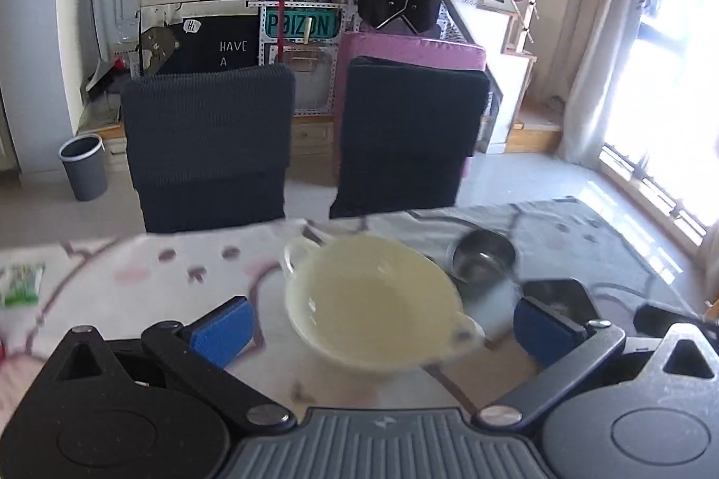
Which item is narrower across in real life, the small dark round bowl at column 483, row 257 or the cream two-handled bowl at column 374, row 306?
small dark round bowl

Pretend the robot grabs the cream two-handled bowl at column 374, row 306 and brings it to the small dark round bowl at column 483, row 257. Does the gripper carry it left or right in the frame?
right

